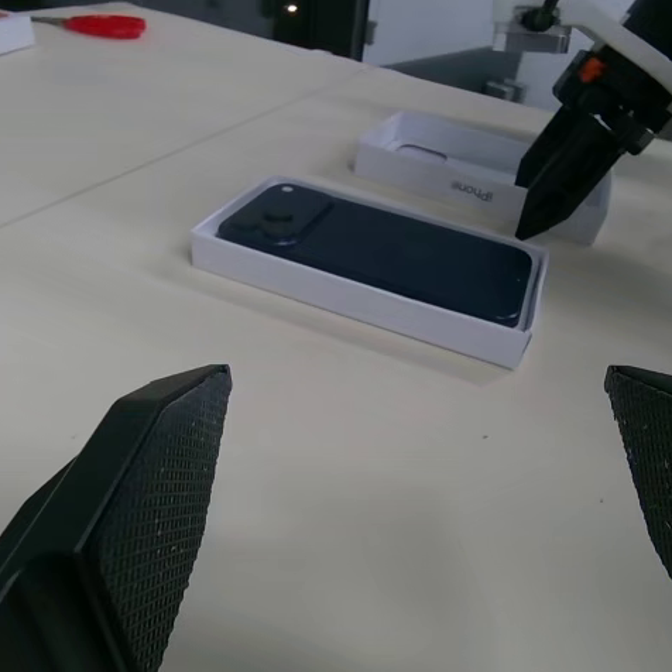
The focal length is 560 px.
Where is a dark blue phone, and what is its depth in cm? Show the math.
Pixel: (294, 223)
Edge pixels: (240, 209), (525, 290)
Size in the image = √((525 − 240)² + (290 − 209)²) = 296 px
Actual size ≈ 15.5 cm
Depth = focal length × actual size / size in the image = 560 × 15.5 / 296 = 29.3 cm
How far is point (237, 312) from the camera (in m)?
0.262
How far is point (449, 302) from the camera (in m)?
0.256
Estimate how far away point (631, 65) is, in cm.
28.7
